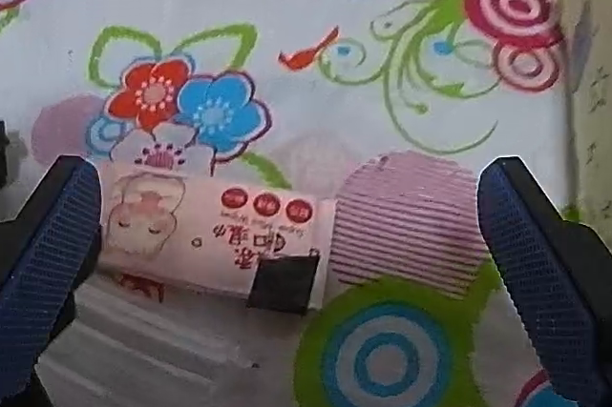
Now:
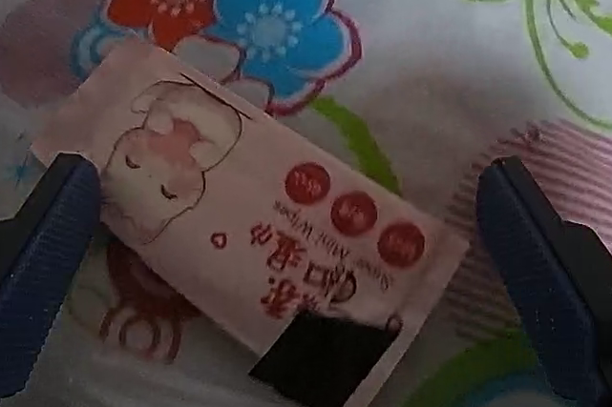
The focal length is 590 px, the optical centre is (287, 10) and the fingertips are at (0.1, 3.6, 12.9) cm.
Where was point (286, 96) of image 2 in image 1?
[224, 152]
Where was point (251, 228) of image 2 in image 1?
[213, 229]
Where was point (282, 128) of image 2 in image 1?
[213, 179]
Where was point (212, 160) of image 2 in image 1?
[173, 206]
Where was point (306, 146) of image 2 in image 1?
[230, 183]
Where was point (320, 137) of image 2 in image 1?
[242, 175]
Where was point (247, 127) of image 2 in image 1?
[188, 185]
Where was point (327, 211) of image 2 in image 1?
[251, 207]
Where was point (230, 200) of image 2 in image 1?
[192, 220]
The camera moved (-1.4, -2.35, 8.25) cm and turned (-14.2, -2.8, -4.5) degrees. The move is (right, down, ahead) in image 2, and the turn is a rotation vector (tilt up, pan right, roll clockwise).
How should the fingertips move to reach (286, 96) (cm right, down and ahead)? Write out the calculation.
In image 1: (224, 152)
Lens distortion: small
With the camera's turn undone = (224, 152) rotated by (14.2, 2.8, 4.5) degrees = (249, -1)
Disparity in y = -1 - 96 = -97 px
Pixels from centre = -1 - 10 = -11 px
Depth = (focal length × move down - pixels from centre × move ahead) / disparity = (590 × (-2.35) - (-11) × 8.25) / (-97) = (-1386.5 - (-90.75)) / (-97) = -1295.75 / (-97) = 13.4 cm
Right of the camera = (x - centre x) × depth / focal length = (286 - 287) × 13.4 / 590 = 0.0 cm
Down from the camera = (y - centre y) × depth / focal length = (96 - 10) × 13.4 / 590 = 2.0 cm
From the fingertips = (right, down, depth) - fingertips = (0.0, 2.0, 13.4) - (0.1, 3.6, 12.9) = (-0.1, -1.6, 0.5) cm
Between the fingers? maybe
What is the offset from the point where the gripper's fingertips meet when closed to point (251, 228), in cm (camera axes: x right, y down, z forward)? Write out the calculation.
In image 1: (213, 229)
Lens distortion: noticeable, but triangulation still works here
With the camera's turn undone = (213, 229) rotated by (14.2, 2.8, 4.5) degrees = (235, 68)
Disparity in y = 68 - 228 = -160 px
Pixels from centre = 68 - 10 = 58 px
Depth = (focal length × move down - pixels from centre × move ahead) / disparity = (590 × (-2.35) - 58 × 8.25) / (-160) = (-1386.5 - 478.5) / (-160) = -1865 / (-160) = 11.7 cm
Right of the camera ≈ -0.8 cm
Down from the camera ≈ 4.5 cm
From the fingertips = (right, down, depth) - fingertips = (-0.8, 4.5, 11.7) - (0.1, 3.6, 12.9) = (-0.9, 0.9, -1.2) cm
Between the fingers? yes
